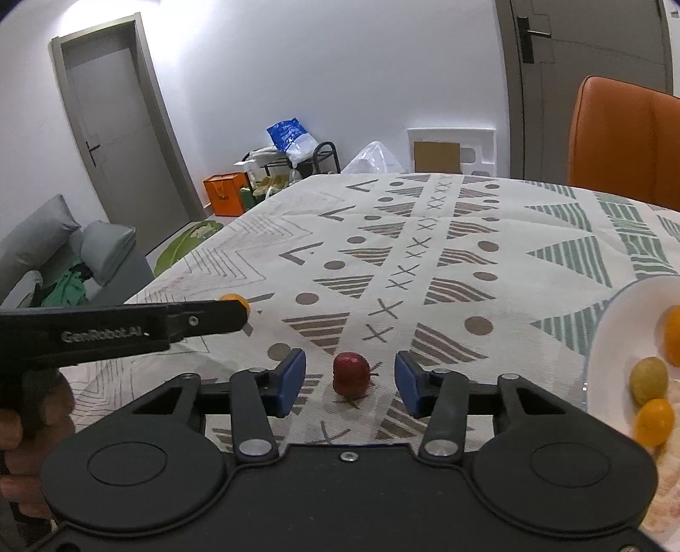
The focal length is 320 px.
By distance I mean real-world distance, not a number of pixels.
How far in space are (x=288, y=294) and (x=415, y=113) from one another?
1.525m

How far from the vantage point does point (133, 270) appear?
4.292 ft

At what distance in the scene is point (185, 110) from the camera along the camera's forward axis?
83.42 inches

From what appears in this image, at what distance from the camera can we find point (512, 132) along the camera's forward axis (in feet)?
4.105

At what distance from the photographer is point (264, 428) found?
0.063 metres

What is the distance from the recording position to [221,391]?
84mm

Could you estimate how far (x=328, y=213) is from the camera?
1.218ft

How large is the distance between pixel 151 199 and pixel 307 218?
2500mm

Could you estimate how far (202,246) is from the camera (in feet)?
1.244

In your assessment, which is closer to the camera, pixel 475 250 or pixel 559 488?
pixel 559 488

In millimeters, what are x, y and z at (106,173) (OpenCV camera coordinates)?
(-1843, -813, 1784)

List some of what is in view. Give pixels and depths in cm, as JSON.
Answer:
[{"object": "white plate", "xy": [612, 339], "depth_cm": 12.3}, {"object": "red fruit", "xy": [352, 373], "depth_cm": 16.7}]

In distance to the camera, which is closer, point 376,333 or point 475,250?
point 376,333

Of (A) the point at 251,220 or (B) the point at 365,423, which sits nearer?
(B) the point at 365,423

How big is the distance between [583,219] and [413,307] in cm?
21.5

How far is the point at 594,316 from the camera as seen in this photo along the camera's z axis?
167mm

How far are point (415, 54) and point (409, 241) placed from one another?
1.455 meters

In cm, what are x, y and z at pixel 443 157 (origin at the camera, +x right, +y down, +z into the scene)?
(47.4, -62.0, 146.4)
